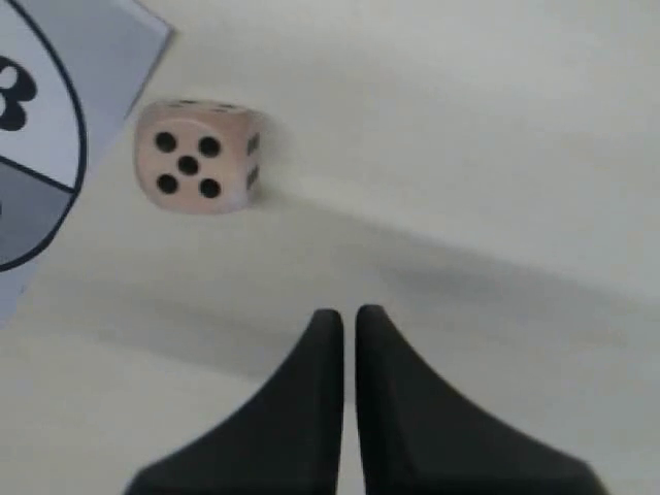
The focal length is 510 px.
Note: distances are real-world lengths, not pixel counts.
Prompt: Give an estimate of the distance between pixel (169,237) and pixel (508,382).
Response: 13.1 cm

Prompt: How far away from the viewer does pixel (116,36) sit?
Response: 15.3 cm

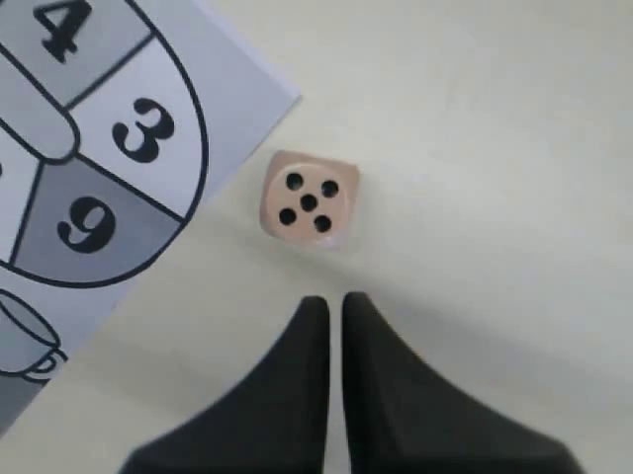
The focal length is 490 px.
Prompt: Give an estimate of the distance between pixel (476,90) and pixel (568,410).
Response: 12.7 cm

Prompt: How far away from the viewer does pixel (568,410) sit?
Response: 18.9 cm

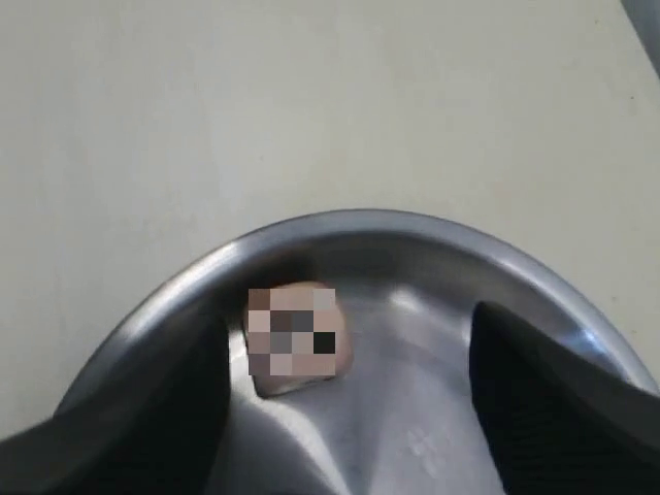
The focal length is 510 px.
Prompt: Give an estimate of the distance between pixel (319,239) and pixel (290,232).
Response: 1.0 cm

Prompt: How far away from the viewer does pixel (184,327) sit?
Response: 10.7 cm

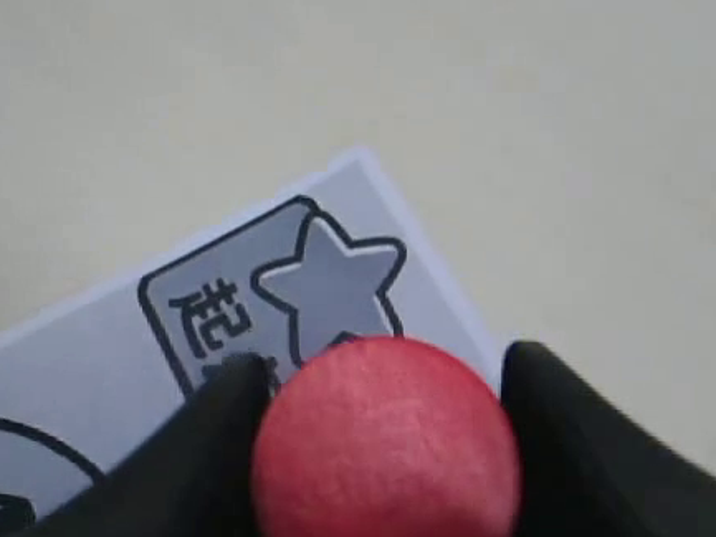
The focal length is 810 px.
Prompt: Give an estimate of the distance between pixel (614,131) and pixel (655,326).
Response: 5.3 cm

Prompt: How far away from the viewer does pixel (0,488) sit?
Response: 18.4 cm

